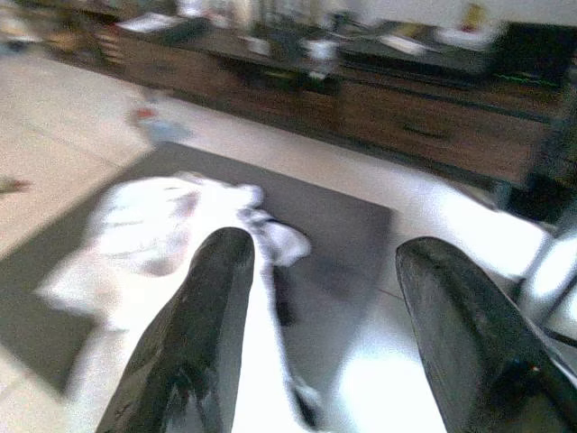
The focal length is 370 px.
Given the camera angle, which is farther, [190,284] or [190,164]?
[190,164]

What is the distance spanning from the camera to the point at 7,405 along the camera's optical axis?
0.787 meters

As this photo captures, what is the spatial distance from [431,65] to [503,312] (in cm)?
101.8

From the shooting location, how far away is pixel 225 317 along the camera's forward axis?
0.066m

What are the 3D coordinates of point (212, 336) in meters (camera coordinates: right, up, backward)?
(-0.013, -0.020, -0.061)

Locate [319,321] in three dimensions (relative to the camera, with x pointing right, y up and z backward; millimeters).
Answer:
(39, -133, -465)

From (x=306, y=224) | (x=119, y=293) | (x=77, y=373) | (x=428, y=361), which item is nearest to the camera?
(x=428, y=361)

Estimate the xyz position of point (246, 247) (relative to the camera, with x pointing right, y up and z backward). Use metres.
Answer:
(-0.011, -0.008, -0.095)

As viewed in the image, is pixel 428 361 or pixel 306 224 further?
pixel 306 224

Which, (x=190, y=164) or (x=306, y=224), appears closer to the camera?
(x=306, y=224)

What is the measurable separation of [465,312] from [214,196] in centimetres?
34.4

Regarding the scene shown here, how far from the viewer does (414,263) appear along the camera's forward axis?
0.095 m

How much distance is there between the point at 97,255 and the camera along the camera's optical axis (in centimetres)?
33.8

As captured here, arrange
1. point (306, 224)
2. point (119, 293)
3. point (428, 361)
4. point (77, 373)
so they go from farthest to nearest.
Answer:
point (306, 224) → point (77, 373) → point (119, 293) → point (428, 361)

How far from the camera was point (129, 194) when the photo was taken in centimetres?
37.7

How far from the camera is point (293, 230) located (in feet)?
1.808

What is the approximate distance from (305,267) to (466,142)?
676mm

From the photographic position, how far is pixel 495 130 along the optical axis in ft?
2.928

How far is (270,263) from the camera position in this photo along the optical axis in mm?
497

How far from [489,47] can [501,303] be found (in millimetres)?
1123

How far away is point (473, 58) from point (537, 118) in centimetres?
23.6

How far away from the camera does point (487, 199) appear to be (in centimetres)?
113.2
